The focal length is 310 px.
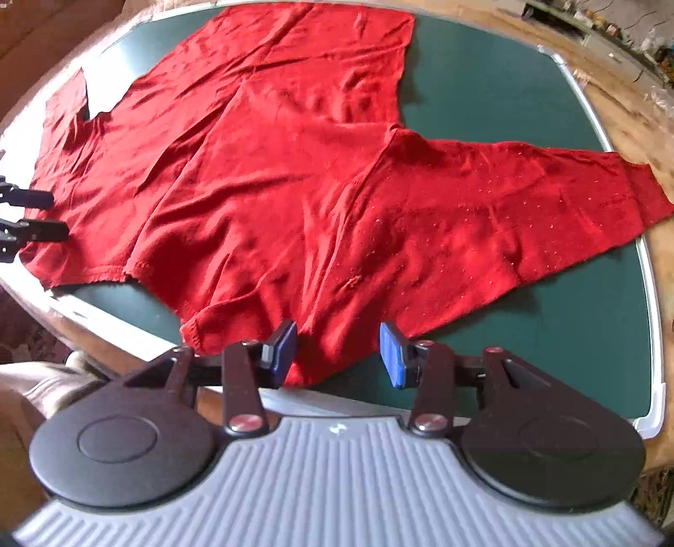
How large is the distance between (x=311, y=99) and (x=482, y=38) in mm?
338

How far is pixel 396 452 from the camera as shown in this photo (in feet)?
0.161

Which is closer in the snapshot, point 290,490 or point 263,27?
point 290,490

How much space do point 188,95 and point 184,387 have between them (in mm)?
312

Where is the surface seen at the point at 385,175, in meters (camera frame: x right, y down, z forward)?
(0.031, -0.058, 0.213)

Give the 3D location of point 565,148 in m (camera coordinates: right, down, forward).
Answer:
(0.235, -0.115, 0.252)

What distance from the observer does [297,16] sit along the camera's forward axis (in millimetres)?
359

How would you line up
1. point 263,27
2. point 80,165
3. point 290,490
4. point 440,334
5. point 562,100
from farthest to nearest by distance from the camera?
point 263,27, point 562,100, point 80,165, point 440,334, point 290,490

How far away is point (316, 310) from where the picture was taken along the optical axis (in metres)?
0.167

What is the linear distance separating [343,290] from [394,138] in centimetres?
12.6

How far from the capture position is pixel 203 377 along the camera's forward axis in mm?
81

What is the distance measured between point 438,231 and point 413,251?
2.3 centimetres

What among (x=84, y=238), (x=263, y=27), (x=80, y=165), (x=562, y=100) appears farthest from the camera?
(x=263, y=27)

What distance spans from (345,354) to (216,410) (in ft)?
0.246

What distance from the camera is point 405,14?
0.377 metres

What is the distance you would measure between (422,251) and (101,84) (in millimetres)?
506

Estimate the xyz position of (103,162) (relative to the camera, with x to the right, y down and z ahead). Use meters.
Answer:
(-0.229, -0.093, 0.228)

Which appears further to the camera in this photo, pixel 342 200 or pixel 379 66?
pixel 379 66

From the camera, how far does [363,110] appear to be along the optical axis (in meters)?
0.250

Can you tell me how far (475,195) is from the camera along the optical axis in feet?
0.685

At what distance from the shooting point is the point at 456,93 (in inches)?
10.91

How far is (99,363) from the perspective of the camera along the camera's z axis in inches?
6.14

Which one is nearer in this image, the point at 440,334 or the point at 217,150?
the point at 440,334
